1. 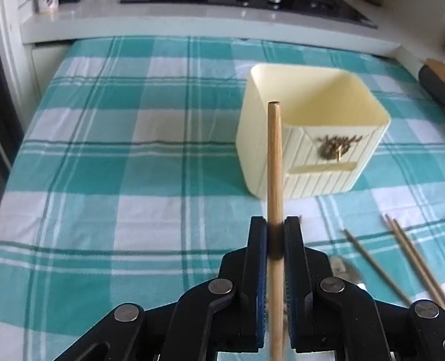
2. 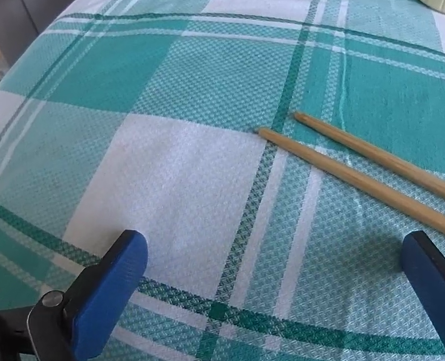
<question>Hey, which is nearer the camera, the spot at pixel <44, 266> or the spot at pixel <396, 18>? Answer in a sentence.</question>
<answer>Between the spot at pixel <44, 266> and the spot at pixel <396, 18>, the lens is nearest to the spot at pixel <44, 266>.</answer>
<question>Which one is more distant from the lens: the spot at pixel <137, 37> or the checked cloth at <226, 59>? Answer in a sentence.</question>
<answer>Between the spot at pixel <137, 37> and the checked cloth at <226, 59>, the greater distance from the camera belongs to the spot at pixel <137, 37>.</answer>
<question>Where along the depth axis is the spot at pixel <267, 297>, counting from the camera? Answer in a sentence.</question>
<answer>The depth at the spot at pixel <267, 297> is 10.4 centimetres.</answer>
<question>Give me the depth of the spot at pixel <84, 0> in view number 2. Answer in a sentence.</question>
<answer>From the lens, the spot at pixel <84, 0> in view number 2 is about 25.1 centimetres away.</answer>
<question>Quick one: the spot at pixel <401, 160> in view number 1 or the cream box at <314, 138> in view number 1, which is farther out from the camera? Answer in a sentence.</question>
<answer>Seen from the camera, of the cream box at <314, 138> in view number 1 and the spot at pixel <401, 160> in view number 1 the further one is the spot at pixel <401, 160> in view number 1.</answer>
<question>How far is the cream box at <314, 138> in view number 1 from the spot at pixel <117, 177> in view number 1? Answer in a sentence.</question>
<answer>Measured point to point, the cream box at <314, 138> in view number 1 and the spot at pixel <117, 177> in view number 1 are 25.2 centimetres apart.</answer>
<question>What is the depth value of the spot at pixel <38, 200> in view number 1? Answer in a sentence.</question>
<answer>The camera is separated from the spot at pixel <38, 200> in view number 1 by 34.3 centimetres.</answer>
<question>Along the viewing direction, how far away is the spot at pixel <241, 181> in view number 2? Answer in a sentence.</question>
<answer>The spot at pixel <241, 181> in view number 2 appears at a camera distance of 12.9 centimetres.</answer>
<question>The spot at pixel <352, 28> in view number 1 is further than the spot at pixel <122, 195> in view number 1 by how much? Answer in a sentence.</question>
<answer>The spot at pixel <352, 28> in view number 1 is more remote from the camera than the spot at pixel <122, 195> in view number 1 by 34.6 centimetres.</answer>
